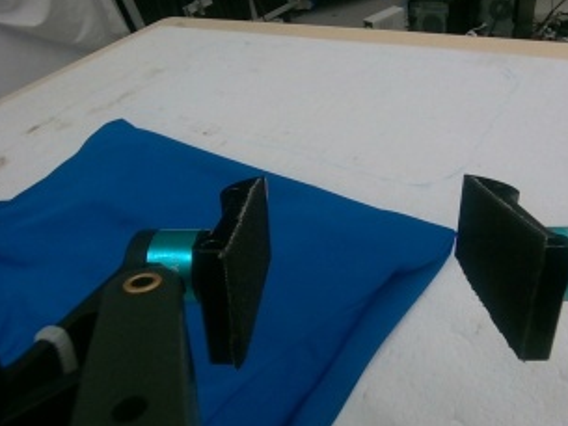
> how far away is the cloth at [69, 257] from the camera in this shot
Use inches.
11.4
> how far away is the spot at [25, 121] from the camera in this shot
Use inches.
20.3
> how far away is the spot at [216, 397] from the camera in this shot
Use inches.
7.4
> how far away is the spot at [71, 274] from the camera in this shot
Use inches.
10.9
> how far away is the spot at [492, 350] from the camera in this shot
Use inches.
6.8
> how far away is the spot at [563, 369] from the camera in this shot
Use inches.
6.2
